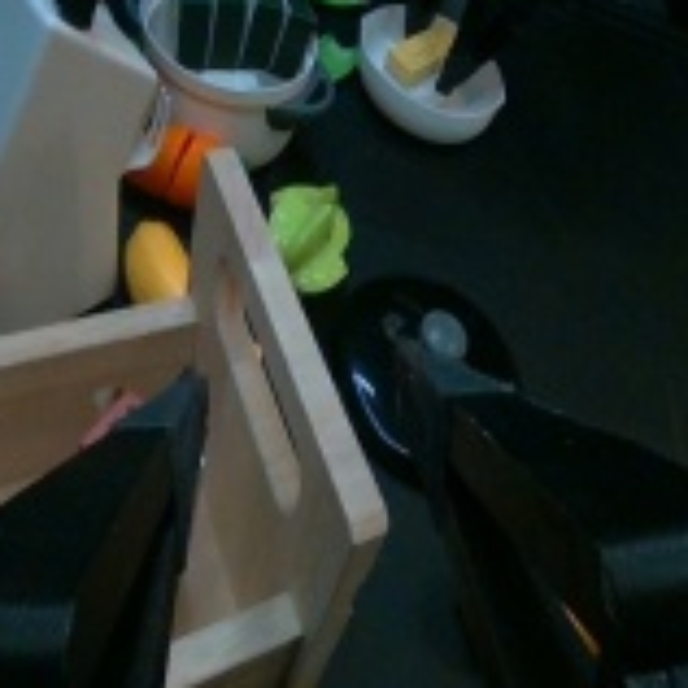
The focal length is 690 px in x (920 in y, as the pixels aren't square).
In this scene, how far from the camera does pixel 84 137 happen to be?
0.954 ft

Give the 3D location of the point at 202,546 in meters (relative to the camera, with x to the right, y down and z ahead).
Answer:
(-0.063, 0.067, 0.304)

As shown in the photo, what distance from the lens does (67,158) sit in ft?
0.954

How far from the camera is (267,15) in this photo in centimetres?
42.8

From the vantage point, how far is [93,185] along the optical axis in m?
0.309

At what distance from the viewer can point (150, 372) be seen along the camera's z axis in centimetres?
28.7

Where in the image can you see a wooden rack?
(37, 459)

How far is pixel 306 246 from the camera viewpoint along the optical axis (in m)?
0.383

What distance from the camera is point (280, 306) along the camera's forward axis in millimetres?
221

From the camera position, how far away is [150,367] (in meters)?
0.285
